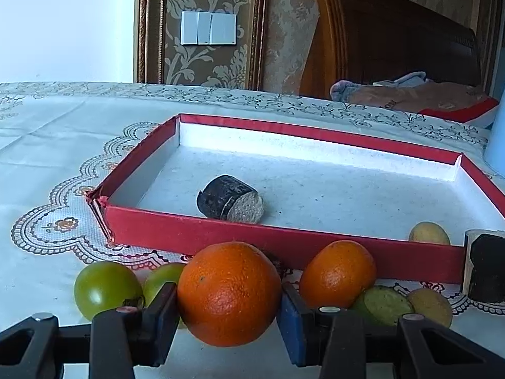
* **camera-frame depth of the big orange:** 12.8 centimetres
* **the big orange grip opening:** 3.7 centimetres
